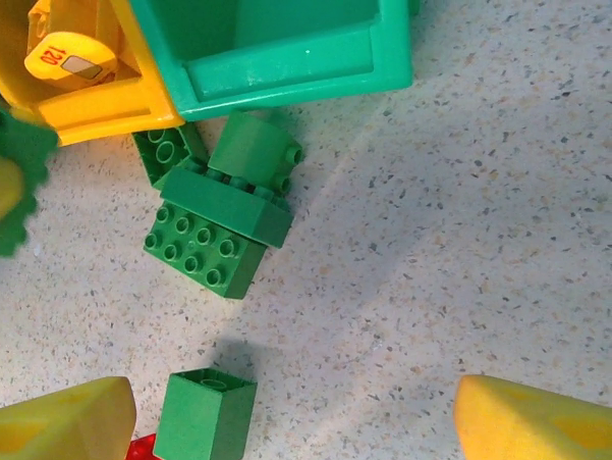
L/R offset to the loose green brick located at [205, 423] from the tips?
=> 3.8 cm left
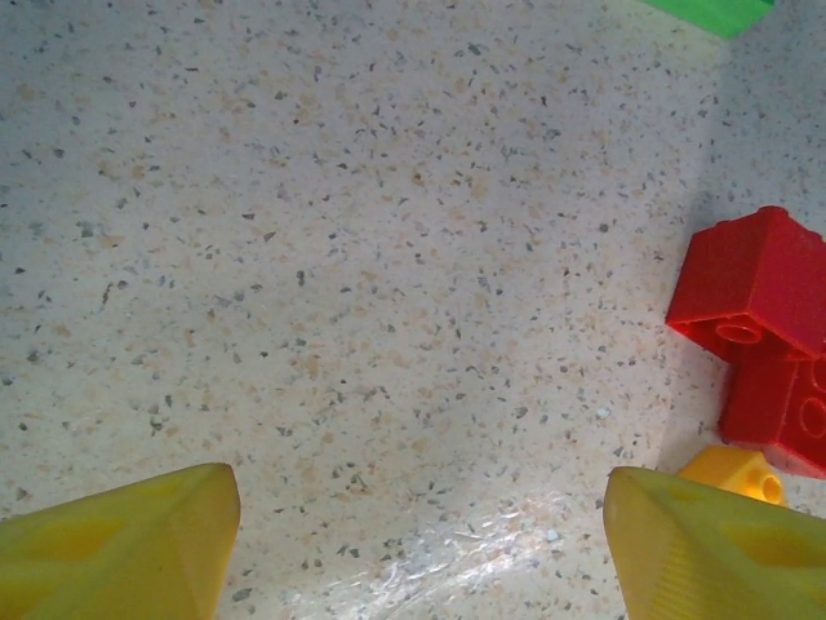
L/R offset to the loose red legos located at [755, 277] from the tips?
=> 10.1 cm right
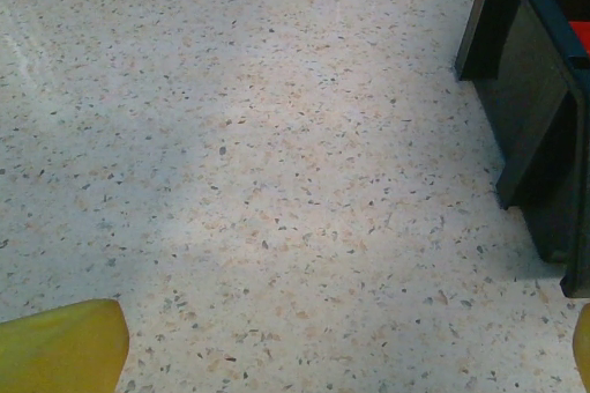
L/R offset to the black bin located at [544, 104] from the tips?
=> 7.2 cm right
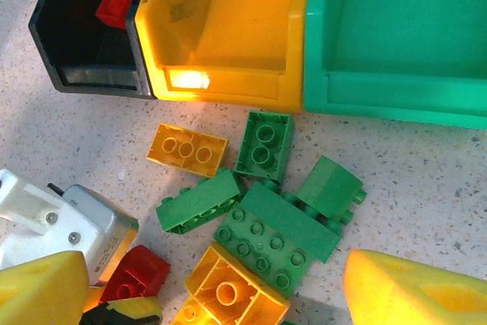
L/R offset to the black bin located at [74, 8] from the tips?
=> 13.6 cm left
